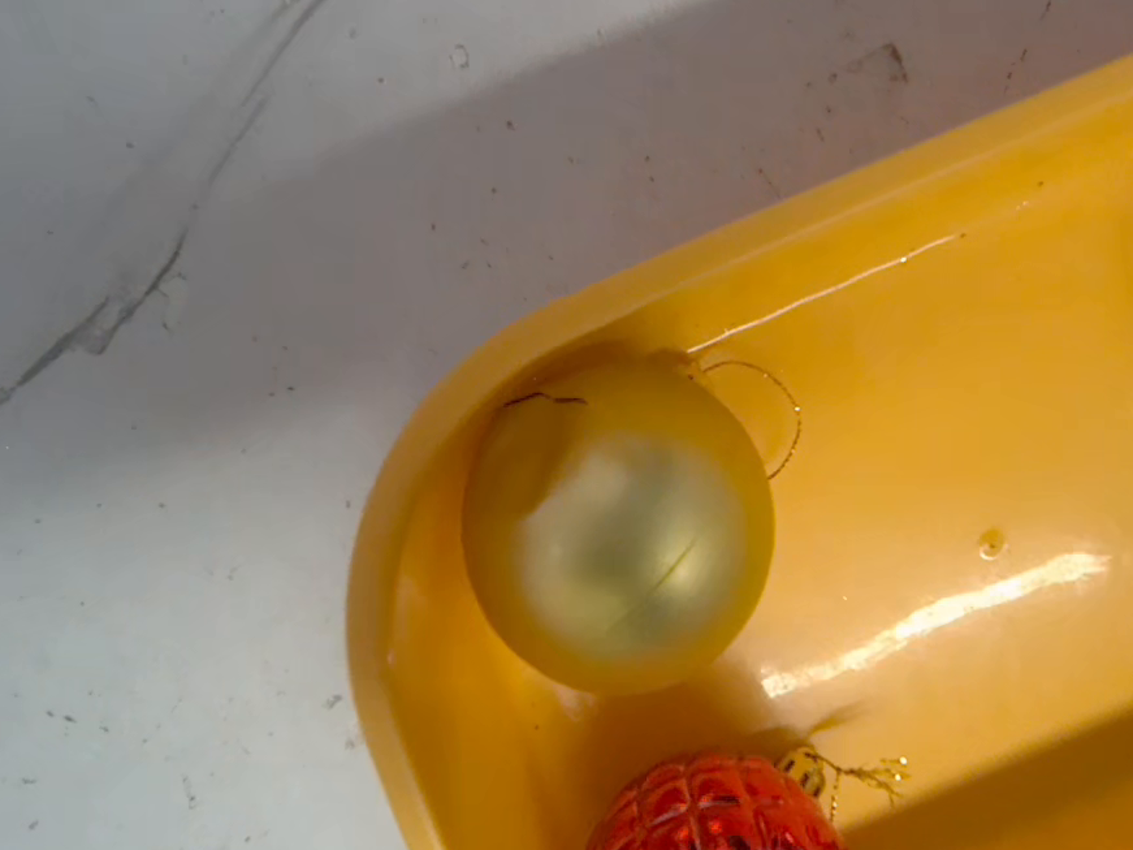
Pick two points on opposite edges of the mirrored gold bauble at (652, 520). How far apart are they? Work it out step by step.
Real size ≈ 5.4 cm
Edge pixels: (466, 558), (770, 497)
Size in the image = √((770 - 466)² + (558 - 497)²) = 310 px
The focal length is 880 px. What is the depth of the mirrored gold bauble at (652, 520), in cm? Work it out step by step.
Distance from the camera = focal length × real size / size in the image = 880 × 5.4 / 310 = 15.3 cm
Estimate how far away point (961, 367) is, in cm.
19.3
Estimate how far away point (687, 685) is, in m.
0.200
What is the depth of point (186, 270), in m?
0.184
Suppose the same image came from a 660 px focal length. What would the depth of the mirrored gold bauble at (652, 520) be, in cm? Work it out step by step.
Distance from the camera = focal length × real size / size in the image = 660 × 5.4 / 310 = 11.5 cm
